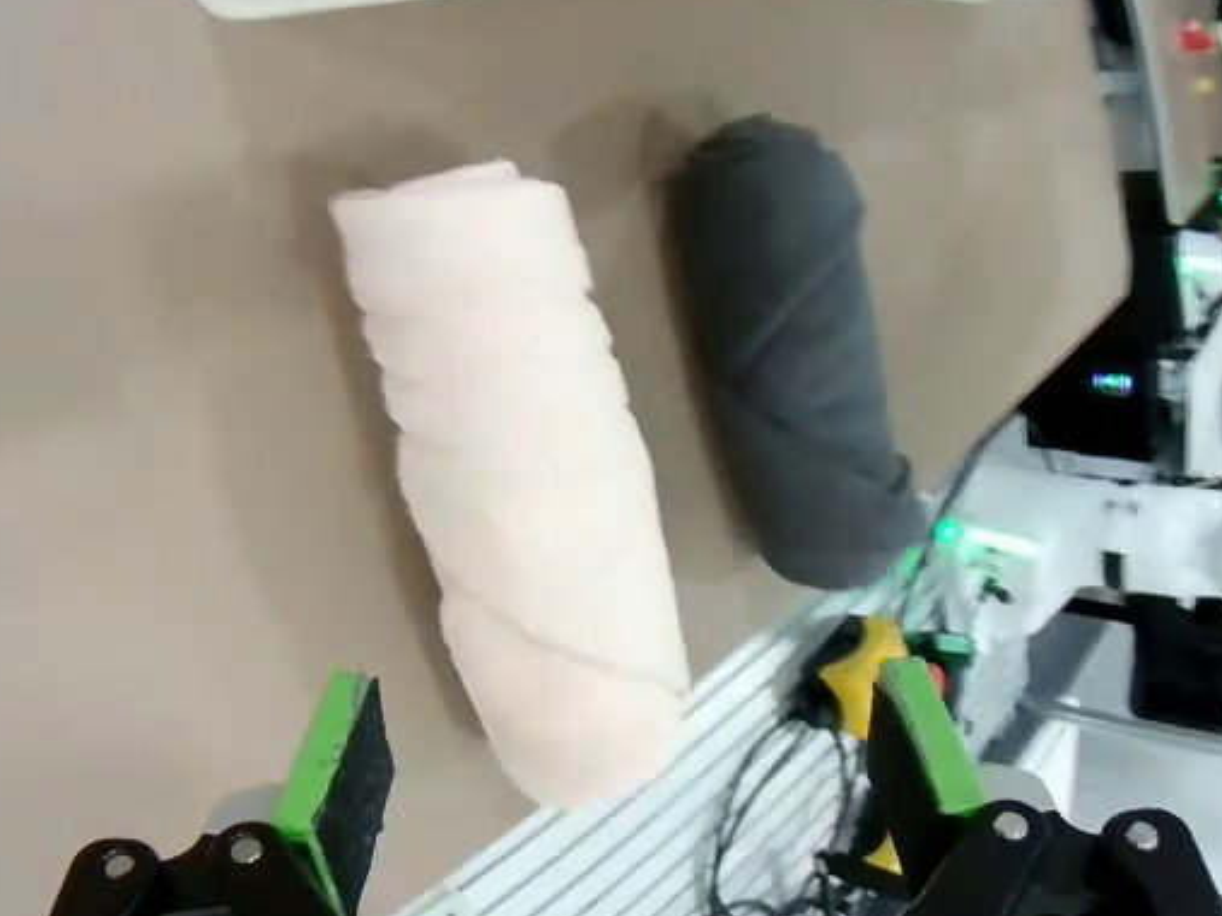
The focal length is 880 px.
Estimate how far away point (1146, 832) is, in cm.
9.1
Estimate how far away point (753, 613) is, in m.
0.431
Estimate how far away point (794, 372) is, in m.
0.349
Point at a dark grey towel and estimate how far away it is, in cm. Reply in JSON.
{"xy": [791, 348], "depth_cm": 34.5}
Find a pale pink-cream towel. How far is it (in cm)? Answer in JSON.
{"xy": [509, 468], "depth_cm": 25.1}
